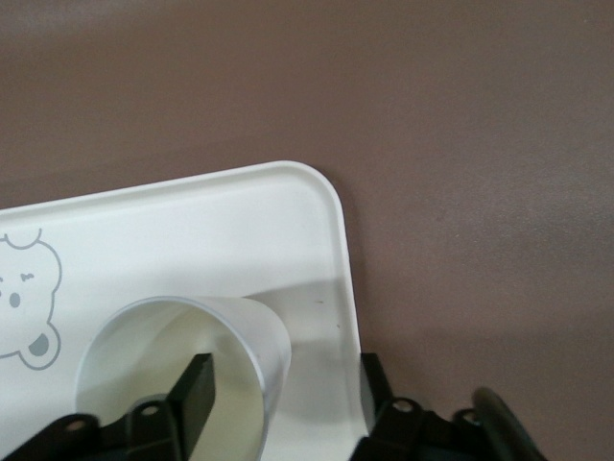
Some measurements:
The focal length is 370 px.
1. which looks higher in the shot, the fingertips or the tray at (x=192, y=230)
the tray at (x=192, y=230)
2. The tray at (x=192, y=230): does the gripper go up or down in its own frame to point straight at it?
up
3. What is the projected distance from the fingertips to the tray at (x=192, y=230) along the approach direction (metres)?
0.07 m
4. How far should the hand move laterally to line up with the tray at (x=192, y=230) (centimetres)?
left by 6 cm
